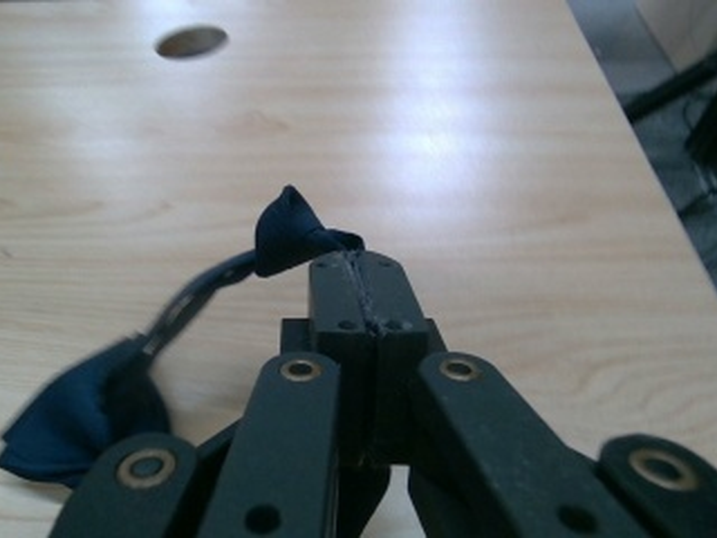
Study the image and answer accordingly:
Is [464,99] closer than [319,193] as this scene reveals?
No

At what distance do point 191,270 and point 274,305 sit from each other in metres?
0.040

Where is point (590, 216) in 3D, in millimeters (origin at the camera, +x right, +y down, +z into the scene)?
(95, -22, 210)

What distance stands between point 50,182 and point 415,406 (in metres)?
0.229

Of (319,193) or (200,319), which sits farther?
(319,193)

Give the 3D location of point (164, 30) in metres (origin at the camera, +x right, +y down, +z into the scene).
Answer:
(-0.138, -0.170, 0.334)

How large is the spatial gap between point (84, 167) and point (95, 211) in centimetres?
3.7

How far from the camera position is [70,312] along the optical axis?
17.7cm

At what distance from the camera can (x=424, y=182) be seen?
0.737ft

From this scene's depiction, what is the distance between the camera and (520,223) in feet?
0.681

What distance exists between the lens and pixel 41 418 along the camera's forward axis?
0.419 feet

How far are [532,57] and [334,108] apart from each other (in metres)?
0.125

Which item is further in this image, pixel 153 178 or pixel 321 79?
pixel 321 79

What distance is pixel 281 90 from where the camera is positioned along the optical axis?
0.277m

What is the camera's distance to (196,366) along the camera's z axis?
0.164 meters

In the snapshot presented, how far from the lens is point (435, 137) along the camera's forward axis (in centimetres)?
24.6

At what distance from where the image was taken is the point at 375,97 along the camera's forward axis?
10.66 inches

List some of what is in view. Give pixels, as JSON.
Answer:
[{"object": "bow tie", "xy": [294, 238]}]
